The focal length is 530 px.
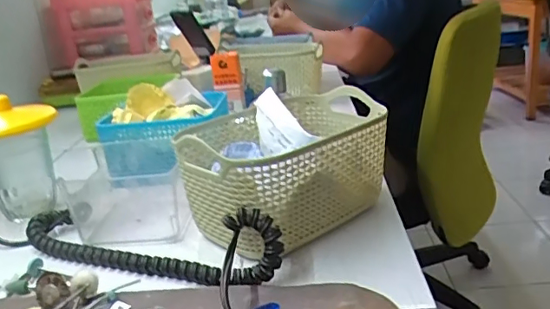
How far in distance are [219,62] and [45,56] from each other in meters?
0.49

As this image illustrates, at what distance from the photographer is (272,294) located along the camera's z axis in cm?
33.8

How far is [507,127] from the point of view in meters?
2.53

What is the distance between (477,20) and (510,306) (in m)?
0.81

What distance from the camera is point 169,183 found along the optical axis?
1.569 ft

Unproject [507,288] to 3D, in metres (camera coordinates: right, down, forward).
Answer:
(0.685, 0.394, 1.552)

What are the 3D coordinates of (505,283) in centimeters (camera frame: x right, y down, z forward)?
(68.9, 38.5, 157.9)

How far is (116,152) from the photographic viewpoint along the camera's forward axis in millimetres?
508

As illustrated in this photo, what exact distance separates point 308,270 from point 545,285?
144.7 centimetres

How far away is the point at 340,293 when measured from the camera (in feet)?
1.09

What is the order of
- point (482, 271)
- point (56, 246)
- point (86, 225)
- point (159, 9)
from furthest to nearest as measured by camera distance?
point (159, 9) > point (482, 271) > point (86, 225) > point (56, 246)

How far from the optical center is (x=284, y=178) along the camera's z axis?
14.11 inches

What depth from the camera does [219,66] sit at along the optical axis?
0.72 m

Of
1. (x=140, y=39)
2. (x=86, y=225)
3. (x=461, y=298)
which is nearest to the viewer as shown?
(x=86, y=225)

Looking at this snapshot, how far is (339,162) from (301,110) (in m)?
0.13

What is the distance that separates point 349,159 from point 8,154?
1.054ft

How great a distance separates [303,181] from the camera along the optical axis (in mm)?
371

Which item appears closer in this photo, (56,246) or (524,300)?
(56,246)

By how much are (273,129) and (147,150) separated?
5.09 inches

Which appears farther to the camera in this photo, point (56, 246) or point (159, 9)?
point (159, 9)

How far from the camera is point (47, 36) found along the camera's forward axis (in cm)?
103.7

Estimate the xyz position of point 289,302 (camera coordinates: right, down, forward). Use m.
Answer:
(0.009, 0.092, 0.330)

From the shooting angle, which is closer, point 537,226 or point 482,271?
point 482,271
